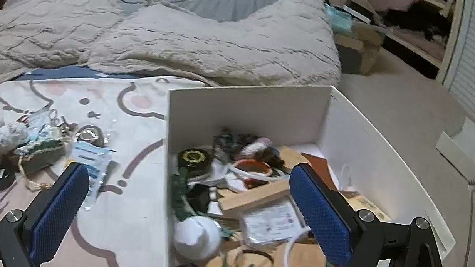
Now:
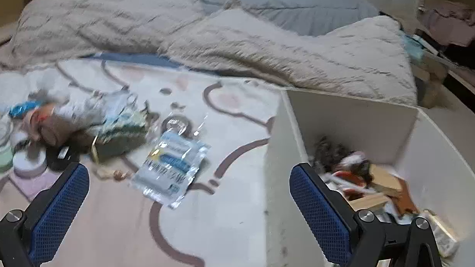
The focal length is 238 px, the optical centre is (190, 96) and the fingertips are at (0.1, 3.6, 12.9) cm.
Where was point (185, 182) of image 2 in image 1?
[95, 186]
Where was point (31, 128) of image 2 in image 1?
out of view
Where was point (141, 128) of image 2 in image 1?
[57, 142]
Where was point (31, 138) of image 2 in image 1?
out of view
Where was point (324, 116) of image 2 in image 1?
[220, 109]
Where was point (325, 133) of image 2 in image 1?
[225, 125]
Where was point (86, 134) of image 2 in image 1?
[15, 154]
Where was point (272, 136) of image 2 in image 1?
[167, 134]
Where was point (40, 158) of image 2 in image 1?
out of view
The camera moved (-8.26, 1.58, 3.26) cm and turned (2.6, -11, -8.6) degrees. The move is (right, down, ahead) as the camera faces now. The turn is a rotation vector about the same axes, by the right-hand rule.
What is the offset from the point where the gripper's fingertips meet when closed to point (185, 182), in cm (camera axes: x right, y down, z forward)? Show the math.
In image 1: (95, 186)
Lens distortion: too large to triangulate
Depth ≈ 27.3 cm
Right of the camera ≈ -0.7 cm
Down from the camera ≈ 10.3 cm
From the fingertips = (right, down, depth) - fingertips = (-0.7, 10.3, 27.3) - (0.1, 3.6, 12.9) = (-0.8, 6.7, 14.4) cm
Between the fingers? no
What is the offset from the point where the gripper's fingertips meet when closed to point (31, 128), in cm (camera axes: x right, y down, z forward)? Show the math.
In image 1: out of view, so can't triangulate
Depth ≈ 25.0 cm
Right of the camera ≈ -20.1 cm
Down from the camera ≈ 4.0 cm
From the fingertips = (right, down, depth) - fingertips = (-20.1, 4.0, 25.0) - (0.1, 3.6, 12.9) = (-20.2, 0.4, 12.1) cm
Between the fingers? no
